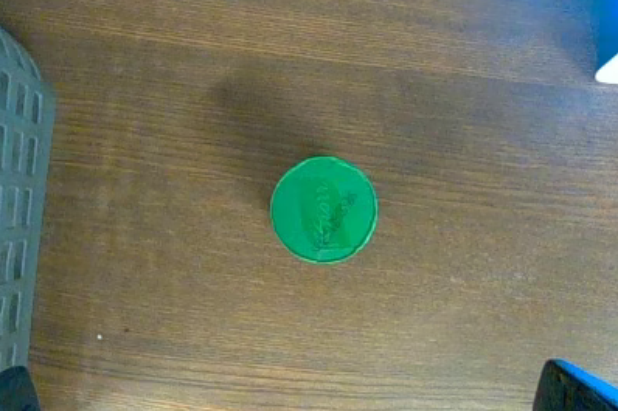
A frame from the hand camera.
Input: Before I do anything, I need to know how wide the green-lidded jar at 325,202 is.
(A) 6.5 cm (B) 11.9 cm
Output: A
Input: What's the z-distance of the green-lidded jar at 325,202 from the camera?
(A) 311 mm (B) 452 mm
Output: A
